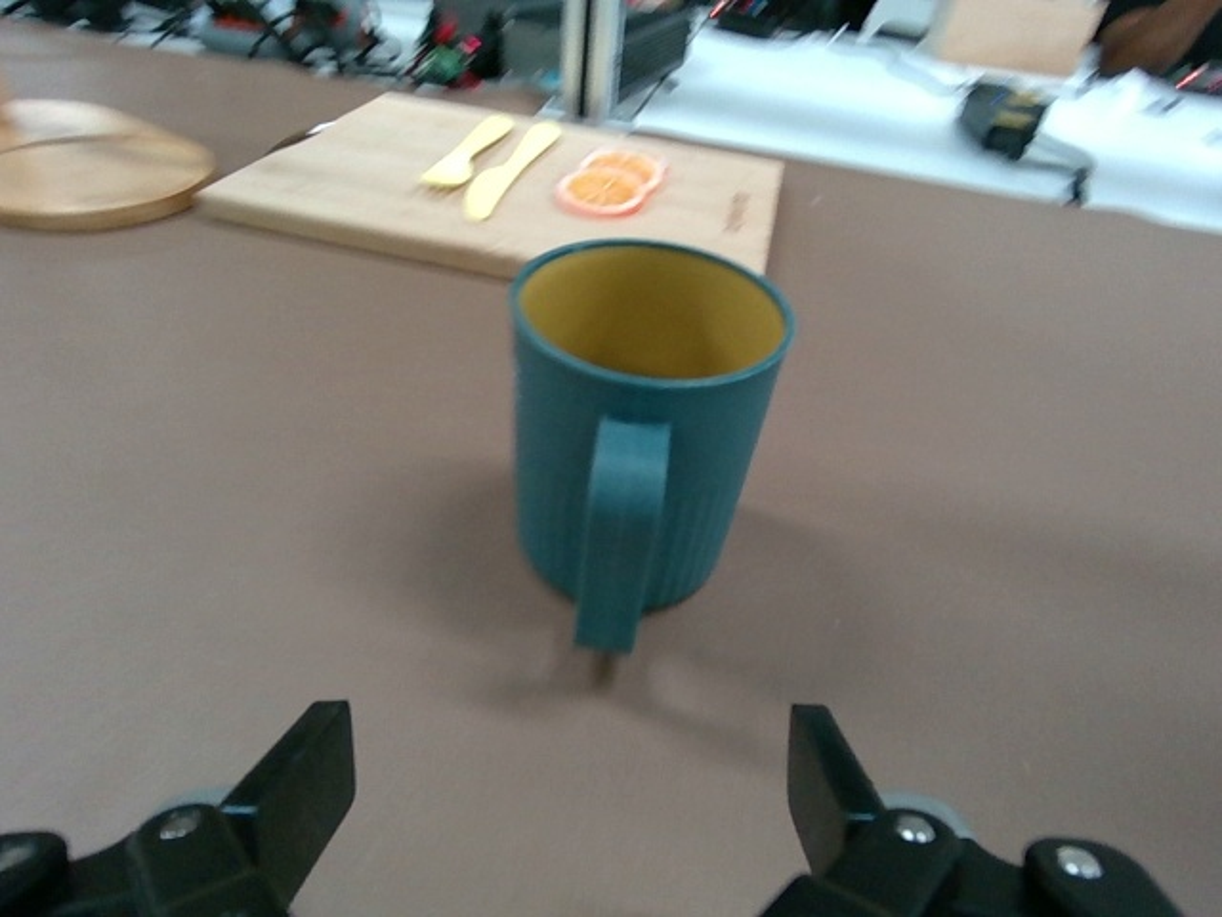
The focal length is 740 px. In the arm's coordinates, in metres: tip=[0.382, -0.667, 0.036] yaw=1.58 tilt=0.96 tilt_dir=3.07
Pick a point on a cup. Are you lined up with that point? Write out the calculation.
Cup: pixel (644, 430)
Where the gripper would land if it went straight down: (561, 828)
Gap right in the image ≈ 0.015 m
Gap up in the image ≈ 0.068 m
Image right, in the arm's axes = (cos(yaw), sin(yaw)) = (cos(1.58), sin(1.58)) = (-0.009, 1.000)
Image up, in the arm's axes = (-sin(yaw), cos(yaw)) = (-1.000, -0.009)
Move = gap right · image right + gap up · image up = 0.015 · (-0.009, 1.000) + 0.068 · (-1.000, -0.009) = (-0.068, 0.014) m
Target = tip + move = (0.382, -0.667) + (-0.068, 0.014) = (0.314, -0.653) m
Length of the move = √((-0.068)² + 0.014²) = 0.069 m
Lined up (within 0.02 m)? 0.069 ≥ 0.02, so no
